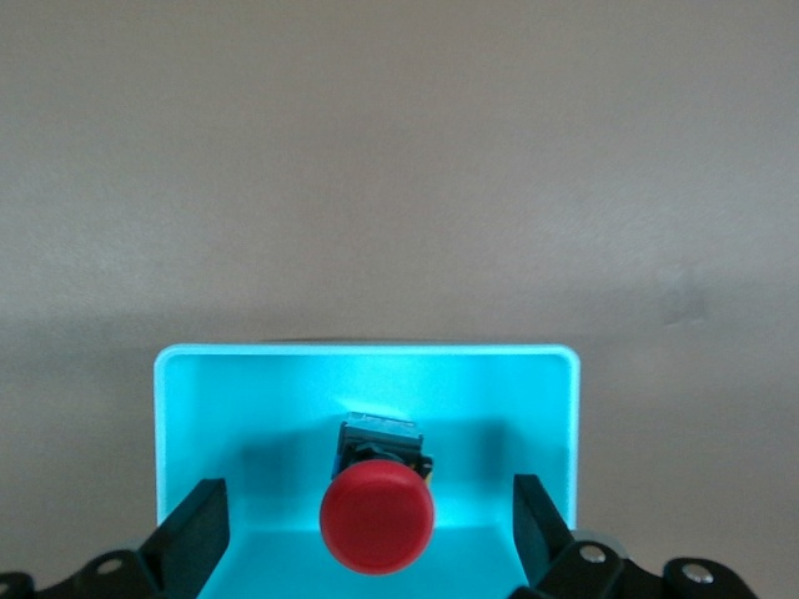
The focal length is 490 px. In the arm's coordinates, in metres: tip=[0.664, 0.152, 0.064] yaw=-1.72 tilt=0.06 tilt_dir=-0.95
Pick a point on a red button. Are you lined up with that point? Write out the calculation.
Red button: at (376, 517)
Where the gripper would land: (373, 487)
Gap right in the image ≈ 0.001 m
Gap up in the image ≈ -0.007 m
Image right, in the arm's axes = (cos(yaw), sin(yaw)) = (cos(-1.72), sin(-1.72)) = (-0.149, -0.989)
Image up, in the arm's axes = (-sin(yaw), cos(yaw)) = (0.989, -0.149)
Move = gap right × image right + gap up × image up = 0.001 × (-0.149, -0.989) + (-0.007) × (0.989, -0.149) = (-0.007, 0.000) m
Target = tip + move = (0.664, 0.152) + (-0.007, 0.000) = (0.657, 0.152) m
Distance to move = √((-0.007)² + 0.000²) = 0.007 m
Lined up (within 0.02 m)? 0.007 < 0.02, so yes
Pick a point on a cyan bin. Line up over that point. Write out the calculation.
Cyan bin: at (189, 413)
Where the gripper would land: (373, 487)
Gap right in the image ≈ -0.068 m
Gap up in the image ≈ 0.022 m
Image right, in the arm's axes = (cos(yaw), sin(yaw)) = (cos(-1.72), sin(-1.72)) = (-0.149, -0.989)
Image up, in the arm's axes = (-sin(yaw), cos(yaw)) = (0.989, -0.149)
Move = gap right × image right + gap up × image up = -0.068 × (-0.149, -0.989) + 0.022 × (0.989, -0.149) = (0.032, 0.064) m
Target = tip + move = (0.664, 0.152) + (0.032, 0.064) = (0.696, 0.216) m
Distance to move = √(0.032² + 0.064²) = 0.072 m
Already lined up (within 0.02 m)? 0.072 ≥ 0.02, so no
